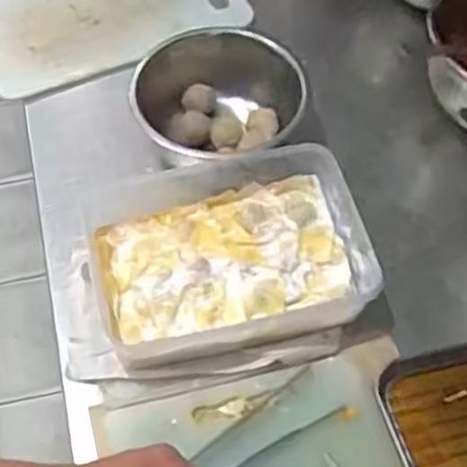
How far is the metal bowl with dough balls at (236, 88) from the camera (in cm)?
73.3
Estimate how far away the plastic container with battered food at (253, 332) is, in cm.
64.3
